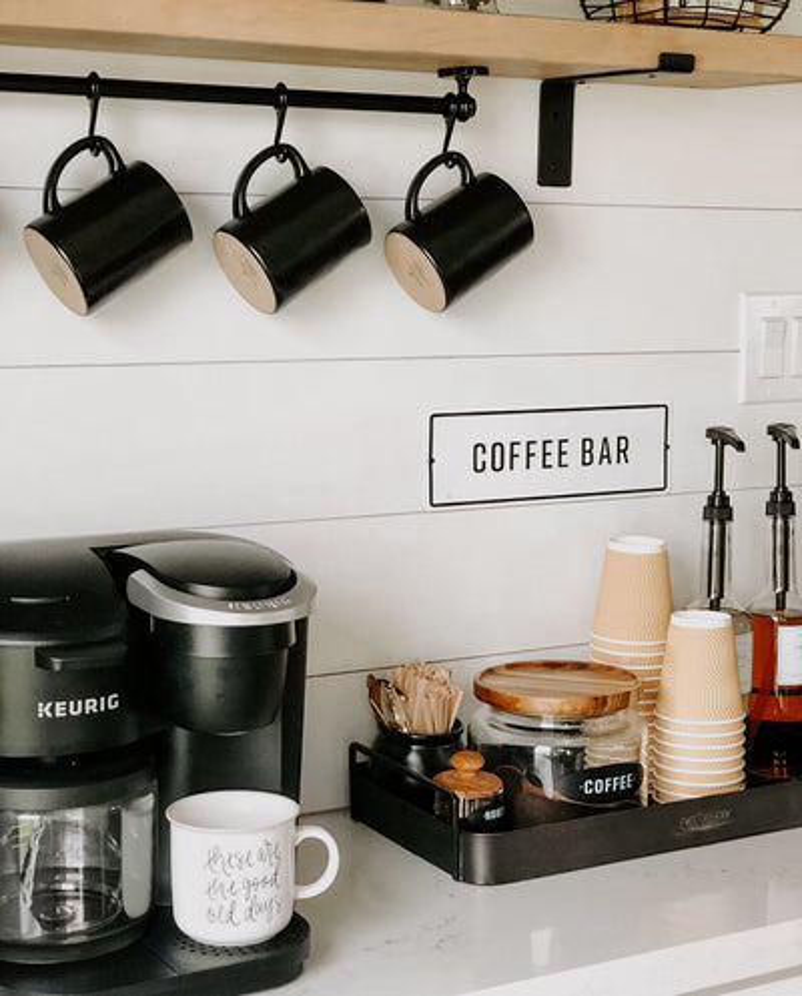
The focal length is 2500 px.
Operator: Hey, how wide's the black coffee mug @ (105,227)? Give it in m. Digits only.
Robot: 0.10
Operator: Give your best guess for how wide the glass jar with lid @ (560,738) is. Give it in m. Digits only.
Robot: 0.15
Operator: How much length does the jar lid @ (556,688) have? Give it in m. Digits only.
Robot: 0.12
